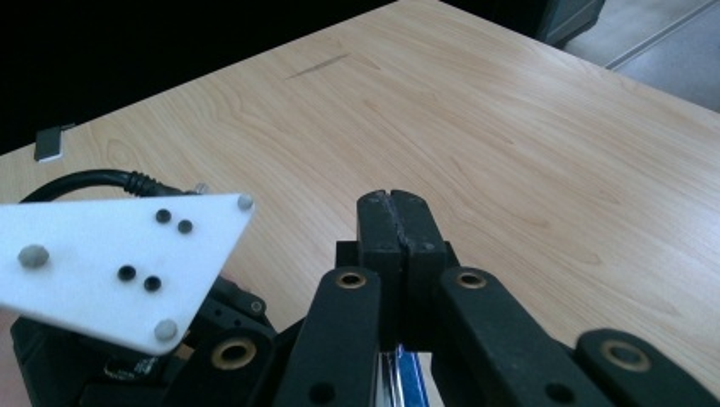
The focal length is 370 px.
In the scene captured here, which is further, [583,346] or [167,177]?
[167,177]

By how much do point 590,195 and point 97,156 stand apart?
1.426 ft

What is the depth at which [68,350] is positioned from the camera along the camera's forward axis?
0.129 meters

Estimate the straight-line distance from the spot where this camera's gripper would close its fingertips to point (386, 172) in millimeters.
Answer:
210

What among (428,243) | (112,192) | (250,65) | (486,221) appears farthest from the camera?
(250,65)

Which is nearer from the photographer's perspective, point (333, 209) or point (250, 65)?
point (333, 209)

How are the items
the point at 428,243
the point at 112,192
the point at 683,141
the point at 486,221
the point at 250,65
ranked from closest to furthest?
the point at 428,243 → the point at 486,221 → the point at 112,192 → the point at 683,141 → the point at 250,65

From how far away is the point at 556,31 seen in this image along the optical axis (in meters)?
1.458

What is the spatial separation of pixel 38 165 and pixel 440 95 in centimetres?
39.2

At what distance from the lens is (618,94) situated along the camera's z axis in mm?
385

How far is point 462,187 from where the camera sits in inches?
12.06

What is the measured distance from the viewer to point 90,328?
0.292ft

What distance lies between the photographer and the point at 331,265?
261 millimetres

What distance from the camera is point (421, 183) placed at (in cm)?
30.9

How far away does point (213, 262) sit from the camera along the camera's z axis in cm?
11.5

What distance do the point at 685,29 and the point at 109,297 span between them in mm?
2464

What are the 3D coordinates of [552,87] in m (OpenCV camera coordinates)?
(0.208, -0.125, 0.395)

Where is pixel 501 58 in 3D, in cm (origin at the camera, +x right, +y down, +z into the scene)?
(16.8, -17.1, 43.4)

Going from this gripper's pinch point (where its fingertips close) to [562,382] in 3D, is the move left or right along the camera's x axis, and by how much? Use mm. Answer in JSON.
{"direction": "right", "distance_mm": 18}

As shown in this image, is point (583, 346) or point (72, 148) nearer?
point (583, 346)

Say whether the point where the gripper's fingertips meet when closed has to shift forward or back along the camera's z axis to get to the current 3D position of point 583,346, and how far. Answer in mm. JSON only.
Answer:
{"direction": "back", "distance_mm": 56}

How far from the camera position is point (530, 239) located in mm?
271

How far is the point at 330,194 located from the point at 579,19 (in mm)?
1773

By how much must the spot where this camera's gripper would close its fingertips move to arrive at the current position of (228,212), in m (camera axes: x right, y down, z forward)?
(-0.054, -0.003, 0.016)

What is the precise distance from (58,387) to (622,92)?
495mm

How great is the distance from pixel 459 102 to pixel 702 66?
183.0 cm

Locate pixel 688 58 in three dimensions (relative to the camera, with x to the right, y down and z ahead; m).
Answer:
(1.420, -0.625, 1.583)
